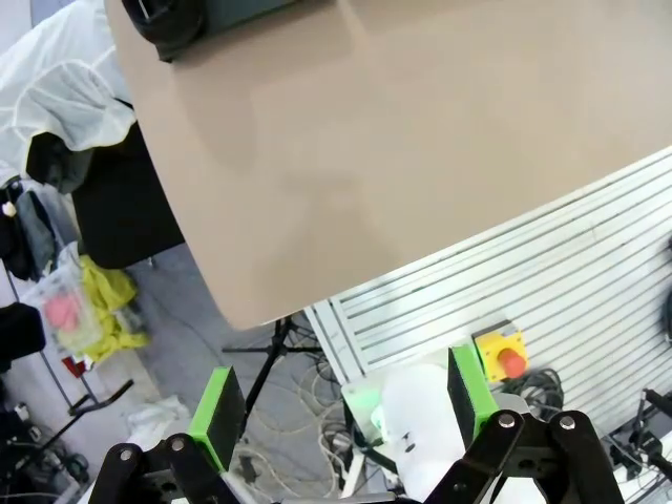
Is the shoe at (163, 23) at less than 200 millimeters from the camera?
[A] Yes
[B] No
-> [B]
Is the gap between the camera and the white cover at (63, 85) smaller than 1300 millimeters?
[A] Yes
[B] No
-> [A]
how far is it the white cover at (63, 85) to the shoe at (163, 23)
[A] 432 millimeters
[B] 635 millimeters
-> [B]
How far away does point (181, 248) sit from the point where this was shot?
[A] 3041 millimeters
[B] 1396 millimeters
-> [B]
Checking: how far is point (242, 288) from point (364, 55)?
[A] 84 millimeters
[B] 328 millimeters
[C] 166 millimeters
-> [B]
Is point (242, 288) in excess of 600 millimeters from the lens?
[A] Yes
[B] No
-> [B]
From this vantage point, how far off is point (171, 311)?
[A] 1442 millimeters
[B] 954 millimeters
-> [A]
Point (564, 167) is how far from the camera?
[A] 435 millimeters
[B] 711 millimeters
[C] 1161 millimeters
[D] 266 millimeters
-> [A]
